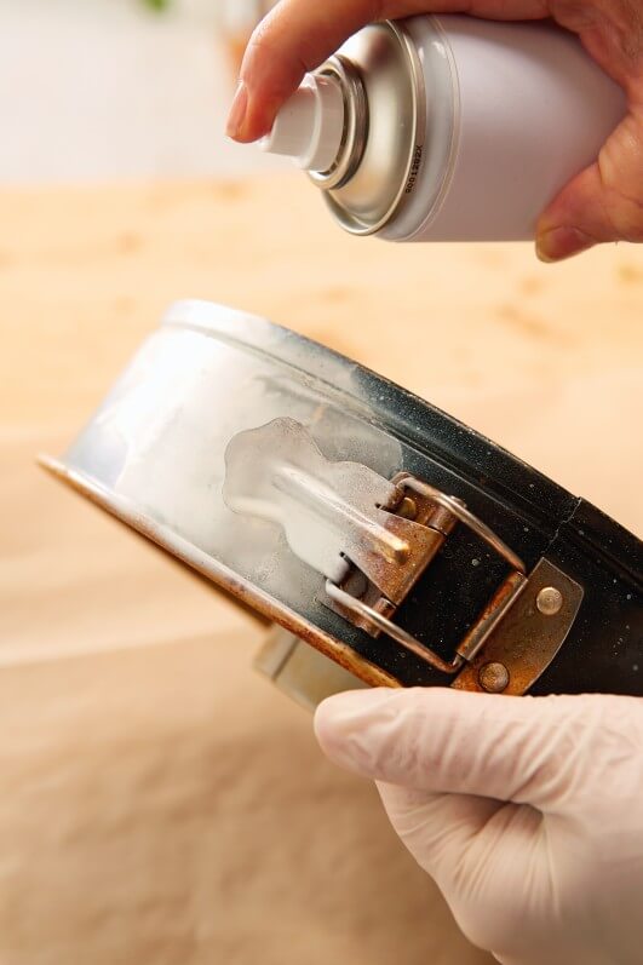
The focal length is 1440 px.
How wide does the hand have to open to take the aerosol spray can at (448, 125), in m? Around 0.050 m.
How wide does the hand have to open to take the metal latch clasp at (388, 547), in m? Around 0.032 m.
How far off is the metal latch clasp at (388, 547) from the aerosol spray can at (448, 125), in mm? Around 95 mm.
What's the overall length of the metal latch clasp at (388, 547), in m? Around 0.079 m.
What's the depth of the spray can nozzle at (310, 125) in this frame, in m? Around 0.317 m.
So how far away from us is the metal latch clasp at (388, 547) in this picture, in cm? Around 28.8 cm.
